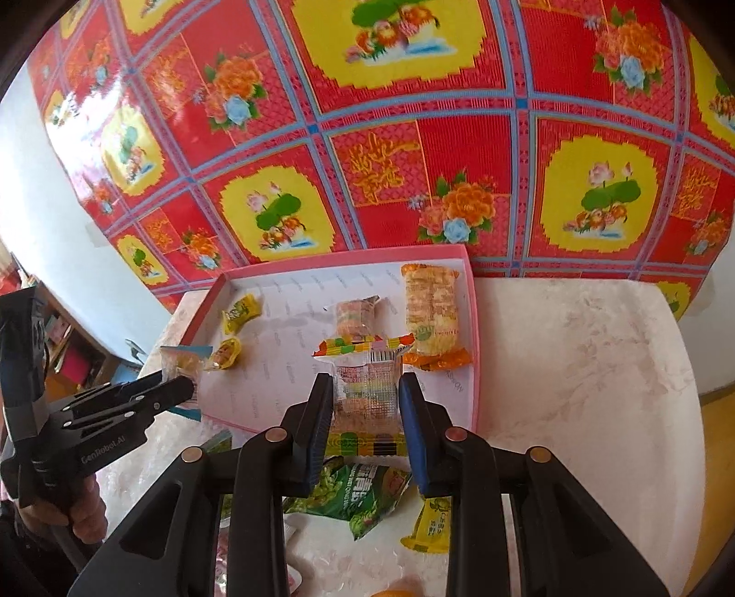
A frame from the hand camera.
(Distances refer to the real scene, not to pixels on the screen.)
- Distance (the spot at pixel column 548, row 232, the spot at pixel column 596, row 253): 0.06 m
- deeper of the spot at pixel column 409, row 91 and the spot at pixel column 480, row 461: The spot at pixel column 409, row 91
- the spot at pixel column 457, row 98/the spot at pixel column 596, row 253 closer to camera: The spot at pixel column 457, row 98
